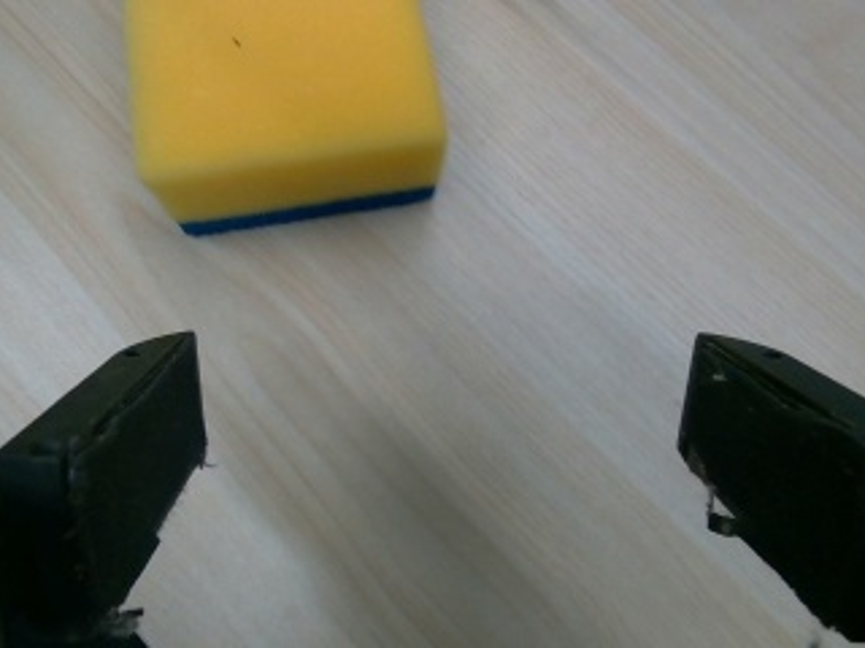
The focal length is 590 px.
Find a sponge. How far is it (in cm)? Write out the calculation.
Position in the image: (282, 101)
Opposite edges: (132, 119), (439, 99)
Apparent size = sqrt((439 - 132)^2 + (119 - 99)^2) = 308 px
True size ≈ 7.0 cm
Distance = focal length * true size / apparent size = 590 * 7.0 / 308 = 13.4 cm
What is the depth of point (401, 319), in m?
0.156
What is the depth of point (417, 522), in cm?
14.5
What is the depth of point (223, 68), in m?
0.133
